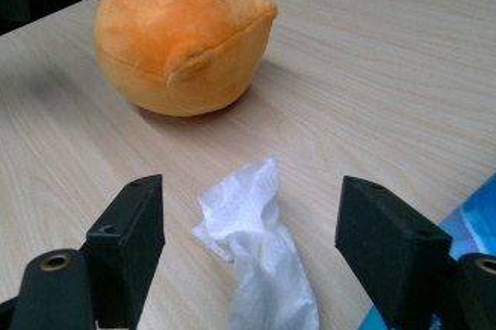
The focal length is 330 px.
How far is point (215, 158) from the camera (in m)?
0.250
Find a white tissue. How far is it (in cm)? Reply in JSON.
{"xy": [274, 324], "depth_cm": 15.4}
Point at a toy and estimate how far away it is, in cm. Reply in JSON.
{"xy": [182, 41], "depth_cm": 21.4}
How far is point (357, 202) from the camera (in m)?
0.084
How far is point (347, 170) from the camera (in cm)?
22.3
